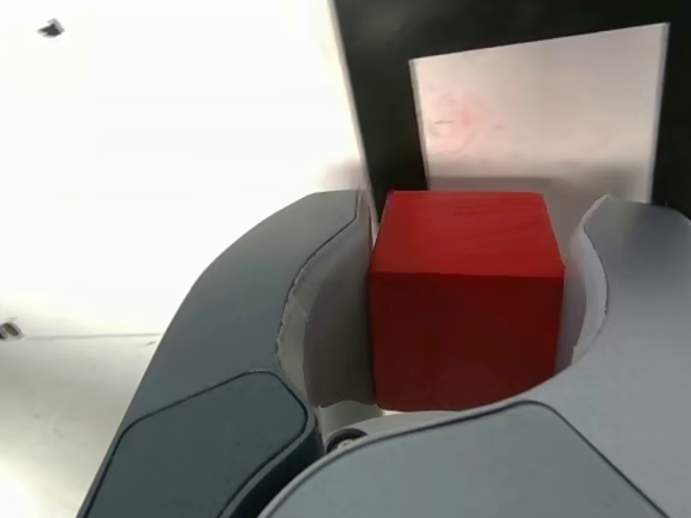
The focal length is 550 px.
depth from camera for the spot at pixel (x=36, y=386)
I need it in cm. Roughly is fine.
The z-distance from the camera to the spot at pixel (x=36, y=386) is 26 cm.
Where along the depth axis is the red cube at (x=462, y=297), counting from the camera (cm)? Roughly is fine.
The red cube at (x=462, y=297) lies at roughly 11 cm from the camera.
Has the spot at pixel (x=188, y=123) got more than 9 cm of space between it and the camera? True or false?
True.
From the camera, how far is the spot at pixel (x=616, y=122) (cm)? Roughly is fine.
Relative to the camera, the spot at pixel (x=616, y=122) sits at a depth of 14 cm.
